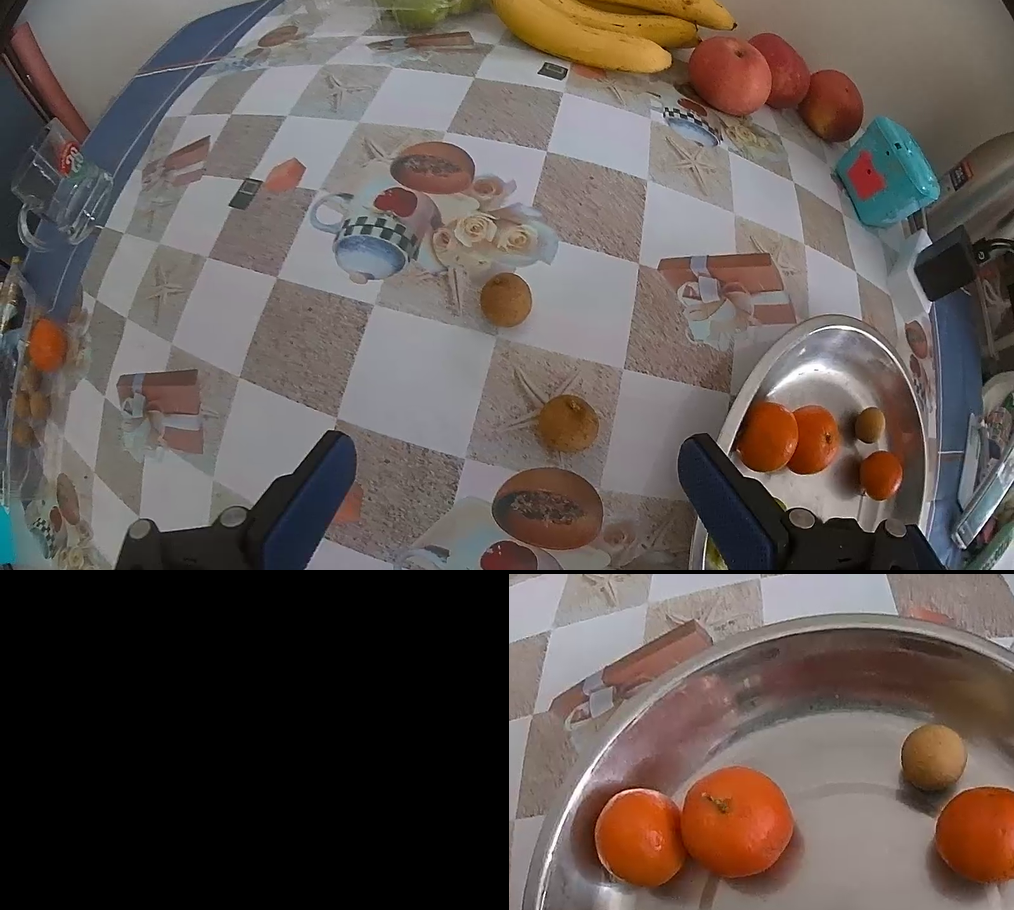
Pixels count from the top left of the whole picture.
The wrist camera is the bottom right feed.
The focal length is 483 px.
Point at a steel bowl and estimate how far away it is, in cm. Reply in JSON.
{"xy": [848, 719], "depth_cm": 20.1}
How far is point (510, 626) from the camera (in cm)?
26.5
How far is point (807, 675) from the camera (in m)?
0.20
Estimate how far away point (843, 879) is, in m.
0.18
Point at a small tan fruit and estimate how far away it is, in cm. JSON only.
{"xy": [932, 758], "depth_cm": 17.2}
